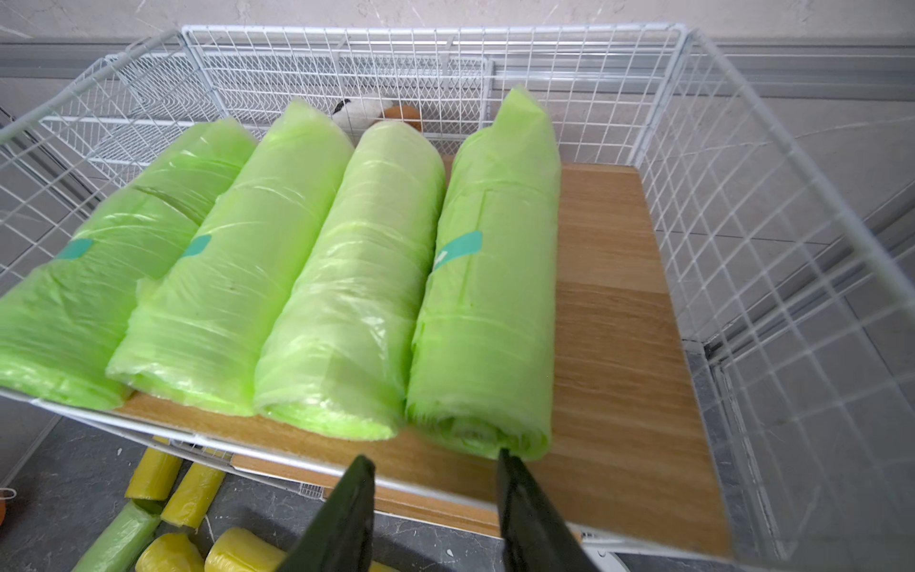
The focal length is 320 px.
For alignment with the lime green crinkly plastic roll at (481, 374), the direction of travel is right.
